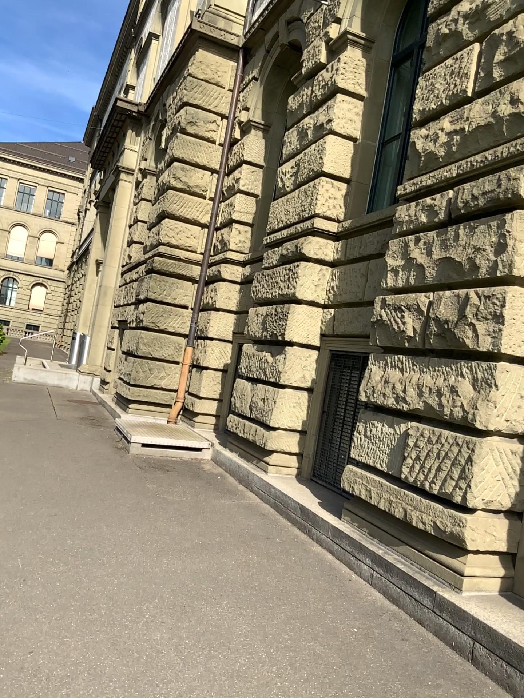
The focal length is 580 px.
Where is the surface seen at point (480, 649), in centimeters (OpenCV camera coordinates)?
(125, 175, 331)

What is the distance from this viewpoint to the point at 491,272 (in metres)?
3.95

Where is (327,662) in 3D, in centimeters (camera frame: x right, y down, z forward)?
(36, 172, 312)

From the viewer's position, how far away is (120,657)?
9.35 ft

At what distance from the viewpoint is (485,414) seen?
3805 millimetres

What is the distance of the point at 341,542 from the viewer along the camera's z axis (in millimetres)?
4832

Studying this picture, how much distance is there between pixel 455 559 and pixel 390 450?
979 mm

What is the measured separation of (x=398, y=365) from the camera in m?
4.70

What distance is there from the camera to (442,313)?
4.30 meters

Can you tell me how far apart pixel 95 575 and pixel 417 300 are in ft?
10.1

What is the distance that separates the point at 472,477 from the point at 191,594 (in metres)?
1.97

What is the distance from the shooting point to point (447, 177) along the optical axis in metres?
4.66

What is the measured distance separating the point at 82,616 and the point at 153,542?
1.31 m

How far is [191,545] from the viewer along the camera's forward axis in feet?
14.9

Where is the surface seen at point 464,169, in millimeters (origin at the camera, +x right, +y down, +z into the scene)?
(1564, -1330, 4484)

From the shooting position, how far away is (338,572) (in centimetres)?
450
